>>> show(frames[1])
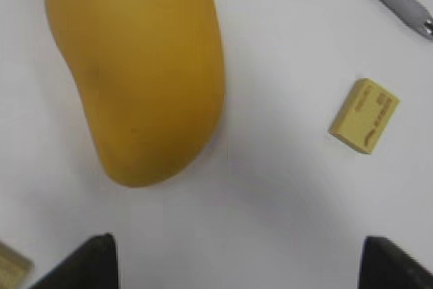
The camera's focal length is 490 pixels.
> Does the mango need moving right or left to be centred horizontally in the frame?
Right.
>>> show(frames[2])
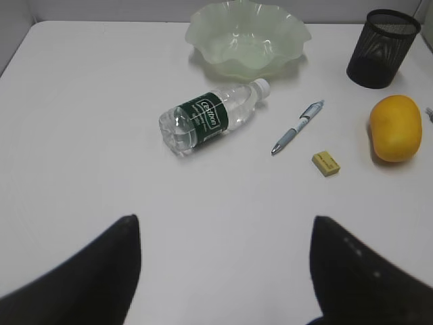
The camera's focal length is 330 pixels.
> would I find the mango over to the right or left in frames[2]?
Right.
